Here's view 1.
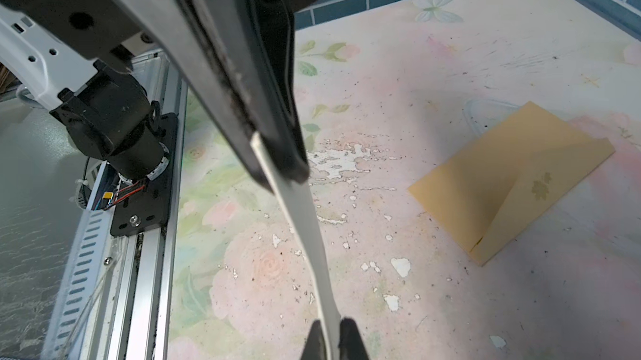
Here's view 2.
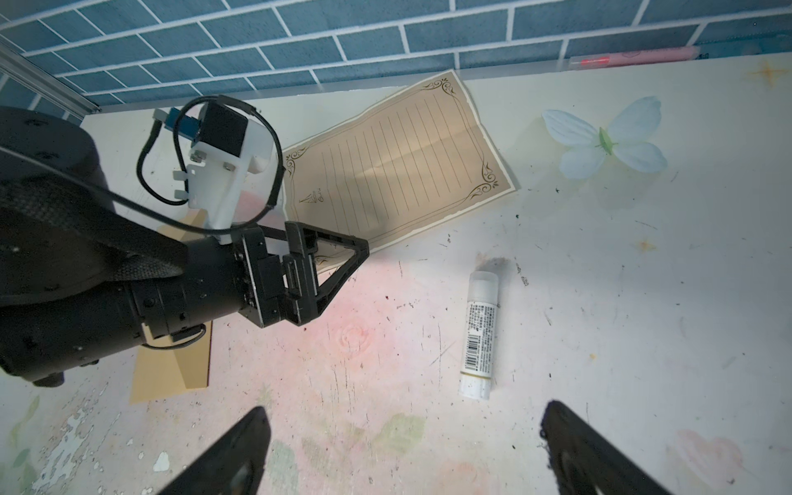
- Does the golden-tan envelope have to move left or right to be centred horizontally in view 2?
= right
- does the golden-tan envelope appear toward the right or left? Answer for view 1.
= right
